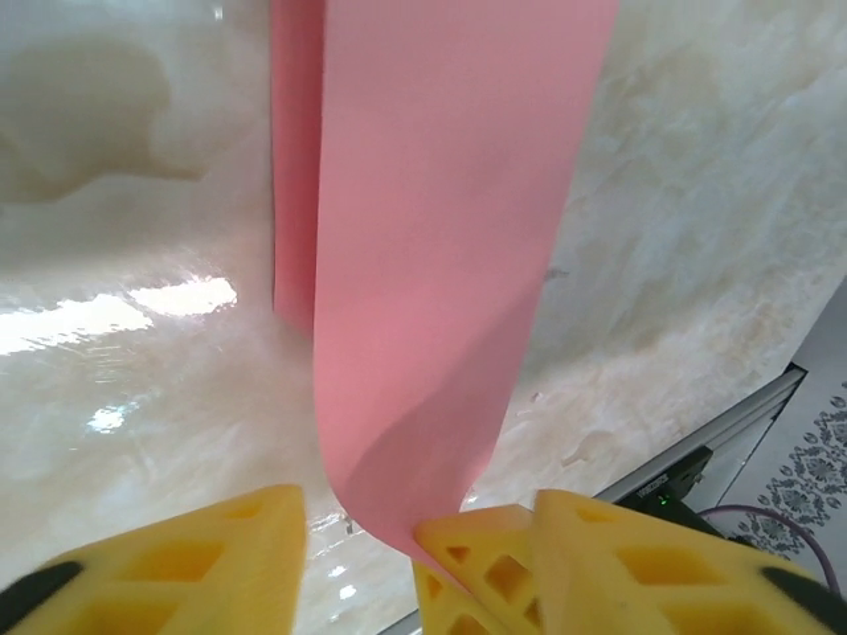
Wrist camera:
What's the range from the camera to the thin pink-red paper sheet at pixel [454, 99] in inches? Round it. 5 inches
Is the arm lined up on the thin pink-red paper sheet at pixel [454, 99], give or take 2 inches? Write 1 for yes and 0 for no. 0
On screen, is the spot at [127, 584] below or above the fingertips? below
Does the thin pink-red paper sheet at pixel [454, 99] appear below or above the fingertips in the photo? above
